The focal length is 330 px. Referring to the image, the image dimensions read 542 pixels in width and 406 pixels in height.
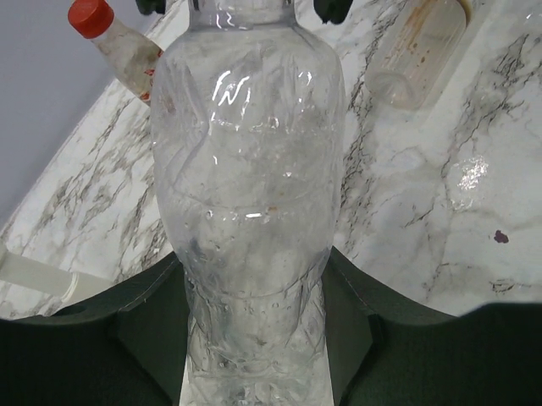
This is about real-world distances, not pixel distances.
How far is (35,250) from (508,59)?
1.983ft

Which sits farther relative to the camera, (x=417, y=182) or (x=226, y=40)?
(x=417, y=182)

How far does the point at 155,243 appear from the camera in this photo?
1.223 ft

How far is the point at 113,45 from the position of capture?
343 mm

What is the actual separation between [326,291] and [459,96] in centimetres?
23.5

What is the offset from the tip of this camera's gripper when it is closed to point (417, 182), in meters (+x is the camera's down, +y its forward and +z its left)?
(-0.039, 0.117, -0.122)

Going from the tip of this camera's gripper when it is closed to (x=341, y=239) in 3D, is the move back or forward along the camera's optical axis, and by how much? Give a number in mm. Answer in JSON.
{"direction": "forward", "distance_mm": 129}

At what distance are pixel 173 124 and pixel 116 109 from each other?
1.573 ft

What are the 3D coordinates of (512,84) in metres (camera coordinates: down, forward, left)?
(-0.097, 0.257, -0.187)

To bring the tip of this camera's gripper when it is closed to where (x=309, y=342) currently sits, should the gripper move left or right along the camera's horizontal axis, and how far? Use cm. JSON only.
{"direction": "right", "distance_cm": 2.0}

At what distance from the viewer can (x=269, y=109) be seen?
0.310ft

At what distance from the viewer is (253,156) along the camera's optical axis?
0.321ft

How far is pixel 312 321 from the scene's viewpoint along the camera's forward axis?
0.408ft

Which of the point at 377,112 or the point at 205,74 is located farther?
the point at 377,112

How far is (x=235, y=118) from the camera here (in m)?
0.094

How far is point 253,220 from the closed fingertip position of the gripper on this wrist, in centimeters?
4.9

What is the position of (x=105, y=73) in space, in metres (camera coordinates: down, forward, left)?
(-0.223, 0.548, 0.280)

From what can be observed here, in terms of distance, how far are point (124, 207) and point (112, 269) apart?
0.078 metres

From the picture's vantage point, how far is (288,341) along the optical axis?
4.82 inches

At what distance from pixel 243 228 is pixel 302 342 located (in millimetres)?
54

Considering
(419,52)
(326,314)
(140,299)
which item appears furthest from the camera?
(419,52)

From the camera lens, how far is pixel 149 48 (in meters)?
0.381

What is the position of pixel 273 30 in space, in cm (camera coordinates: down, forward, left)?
(-4.8, 9.0, 0.0)

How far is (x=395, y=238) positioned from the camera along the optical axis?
25.9 cm

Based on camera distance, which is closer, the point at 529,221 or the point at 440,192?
the point at 529,221

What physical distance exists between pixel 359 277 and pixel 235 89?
67 mm

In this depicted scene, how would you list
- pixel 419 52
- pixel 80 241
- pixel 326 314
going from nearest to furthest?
pixel 326 314 → pixel 419 52 → pixel 80 241
